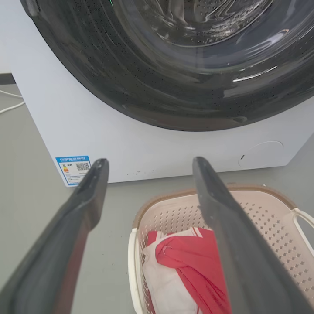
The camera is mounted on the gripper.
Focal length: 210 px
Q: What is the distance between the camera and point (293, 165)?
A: 65.2 centimeters
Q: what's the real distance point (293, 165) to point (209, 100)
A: 45.3 centimeters
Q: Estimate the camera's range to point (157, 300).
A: 35.5 centimeters
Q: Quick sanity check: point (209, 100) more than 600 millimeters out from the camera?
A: No
